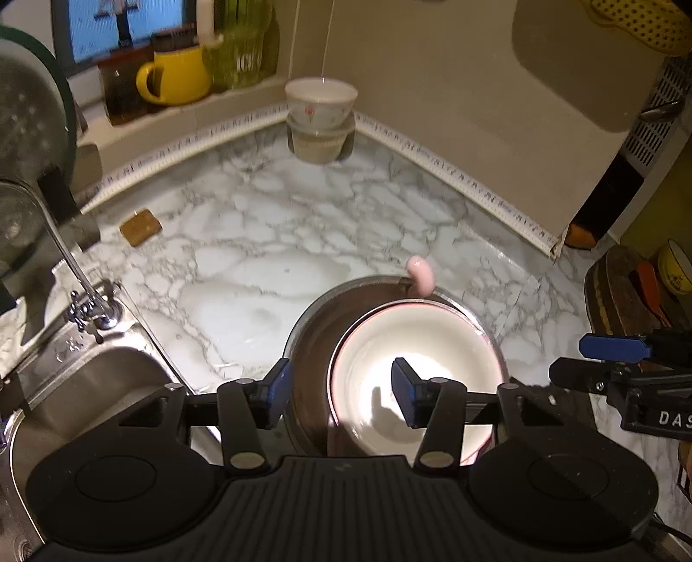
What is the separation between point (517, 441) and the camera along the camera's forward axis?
61mm

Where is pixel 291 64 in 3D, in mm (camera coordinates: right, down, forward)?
(-86, -362, 432)

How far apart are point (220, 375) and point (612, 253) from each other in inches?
24.85

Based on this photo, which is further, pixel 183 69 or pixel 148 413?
pixel 183 69

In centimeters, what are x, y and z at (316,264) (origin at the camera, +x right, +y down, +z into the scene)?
(-3.3, -2.6, 38.1)

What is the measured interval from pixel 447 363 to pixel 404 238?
0.247 meters

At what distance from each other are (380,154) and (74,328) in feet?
1.697

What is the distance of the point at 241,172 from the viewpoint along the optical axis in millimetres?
467

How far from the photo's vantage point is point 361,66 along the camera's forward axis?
1.432ft

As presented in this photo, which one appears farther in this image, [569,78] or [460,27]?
[460,27]

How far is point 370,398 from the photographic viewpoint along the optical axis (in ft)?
0.688

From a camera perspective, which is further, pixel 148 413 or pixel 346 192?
pixel 346 192

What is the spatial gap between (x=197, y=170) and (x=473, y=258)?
0.427 metres

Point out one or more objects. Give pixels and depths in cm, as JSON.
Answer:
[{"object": "white bowl", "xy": [414, 346], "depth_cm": 22.3}, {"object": "grey-veined marble counter", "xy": [269, 225], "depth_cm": 40.8}, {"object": "sink", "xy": [86, 372], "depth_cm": 28.3}]

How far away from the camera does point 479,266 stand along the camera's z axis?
427 millimetres

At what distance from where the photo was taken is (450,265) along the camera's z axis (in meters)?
0.418

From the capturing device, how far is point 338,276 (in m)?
0.376

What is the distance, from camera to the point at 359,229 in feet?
1.409
